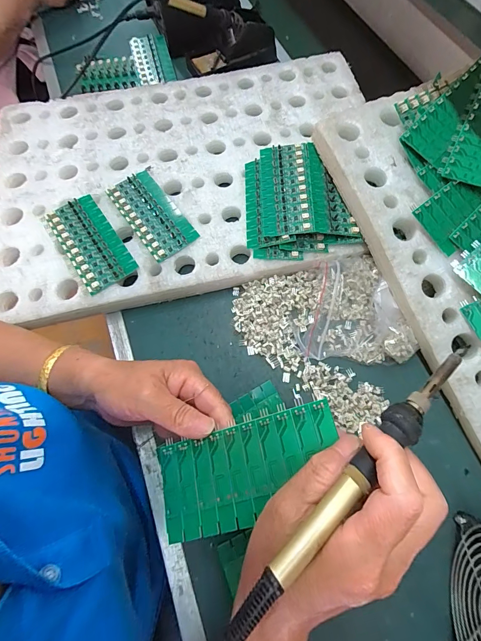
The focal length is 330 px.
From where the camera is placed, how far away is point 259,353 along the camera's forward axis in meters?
0.397

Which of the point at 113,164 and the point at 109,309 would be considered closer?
the point at 109,309

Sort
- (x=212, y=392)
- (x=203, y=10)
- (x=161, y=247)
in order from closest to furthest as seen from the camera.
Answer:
1. (x=212, y=392)
2. (x=161, y=247)
3. (x=203, y=10)

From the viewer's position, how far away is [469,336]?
1.092ft

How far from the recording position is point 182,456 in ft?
0.891

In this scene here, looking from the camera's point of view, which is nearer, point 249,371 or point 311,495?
point 311,495

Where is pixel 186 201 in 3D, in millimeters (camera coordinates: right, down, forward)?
(-72, -165, 432)

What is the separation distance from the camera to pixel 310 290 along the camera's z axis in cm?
40.7

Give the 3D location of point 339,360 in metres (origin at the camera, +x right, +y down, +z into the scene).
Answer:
(0.118, 0.044, 0.385)

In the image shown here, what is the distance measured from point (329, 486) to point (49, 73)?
39.03 inches

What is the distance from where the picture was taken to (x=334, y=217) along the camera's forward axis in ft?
1.243

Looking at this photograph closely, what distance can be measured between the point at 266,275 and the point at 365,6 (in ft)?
1.937

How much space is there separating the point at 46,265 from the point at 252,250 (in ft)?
0.835

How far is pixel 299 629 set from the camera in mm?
193

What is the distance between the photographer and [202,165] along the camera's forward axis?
0.449 meters

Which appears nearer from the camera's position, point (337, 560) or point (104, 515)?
point (337, 560)

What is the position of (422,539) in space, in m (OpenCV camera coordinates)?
(0.097, 0.113, 0.180)

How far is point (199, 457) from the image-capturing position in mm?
266

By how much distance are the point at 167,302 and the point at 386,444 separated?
31.6cm

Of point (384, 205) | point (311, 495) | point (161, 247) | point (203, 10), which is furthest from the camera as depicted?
point (203, 10)

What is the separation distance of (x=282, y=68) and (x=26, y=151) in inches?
16.51

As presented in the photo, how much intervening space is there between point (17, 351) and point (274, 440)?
25.3 centimetres

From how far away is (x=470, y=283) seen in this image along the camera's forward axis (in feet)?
1.039
